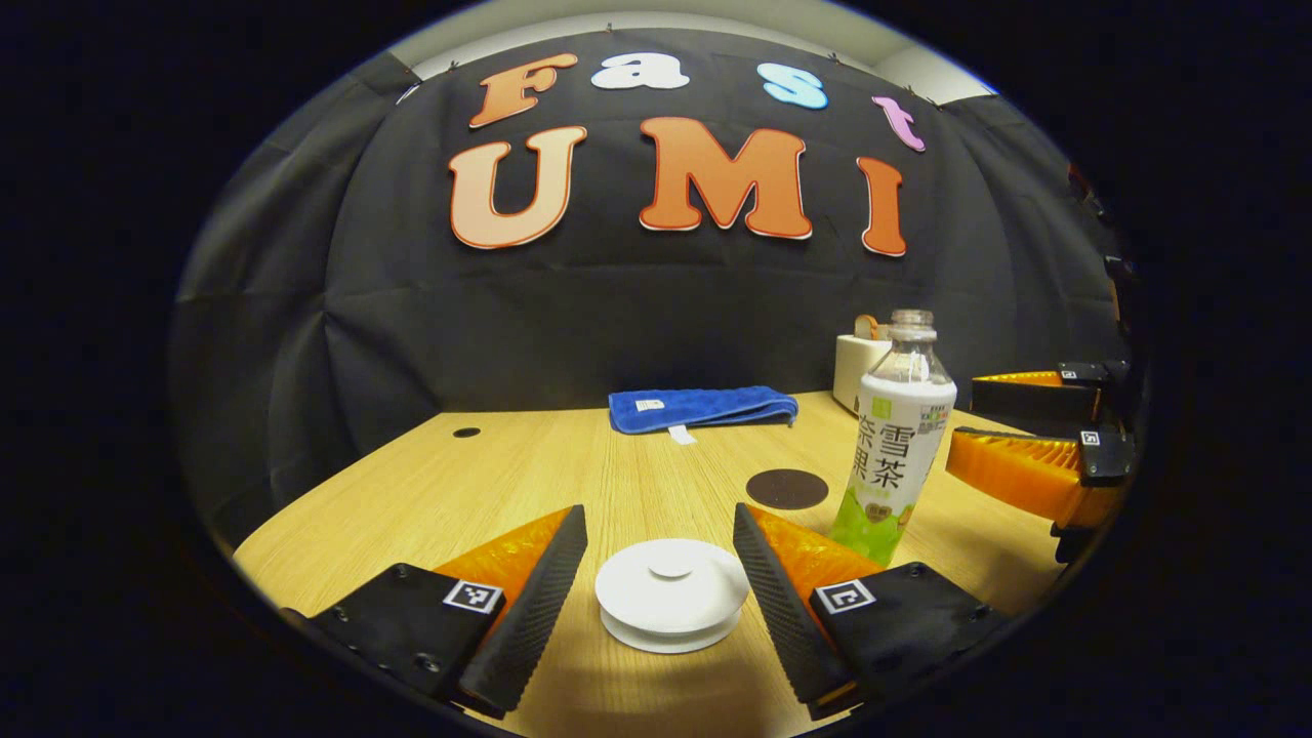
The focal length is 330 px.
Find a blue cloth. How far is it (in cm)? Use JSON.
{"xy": [753, 403], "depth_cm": 59.7}
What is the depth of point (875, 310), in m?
0.655
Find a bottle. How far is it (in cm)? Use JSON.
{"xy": [908, 387], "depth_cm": 12.6}
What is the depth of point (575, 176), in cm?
53.0
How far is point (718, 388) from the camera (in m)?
0.705
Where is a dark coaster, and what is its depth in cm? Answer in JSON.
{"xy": [781, 488], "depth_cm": 34.6}
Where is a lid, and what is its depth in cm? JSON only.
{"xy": [671, 582], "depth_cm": 13.6}
